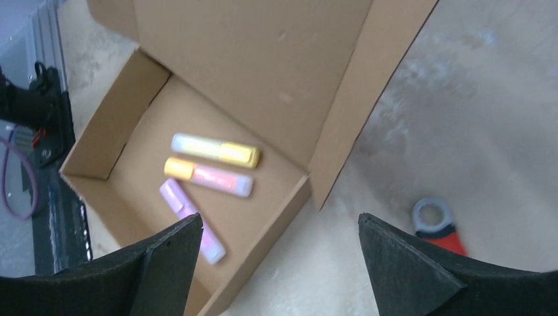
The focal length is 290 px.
With the camera unmoved, the horizontal direction the purple highlighter at pixel (181, 204) must move in to be centred is right.
Keeping the gripper fixed, to line up with it the yellow highlighter at pixel (231, 153) would have to be pushed in this view to the right.
Looking at the image, the purple highlighter at pixel (181, 204) is positioned relative to the yellow highlighter at pixel (231, 153) in this vertical direction: down.
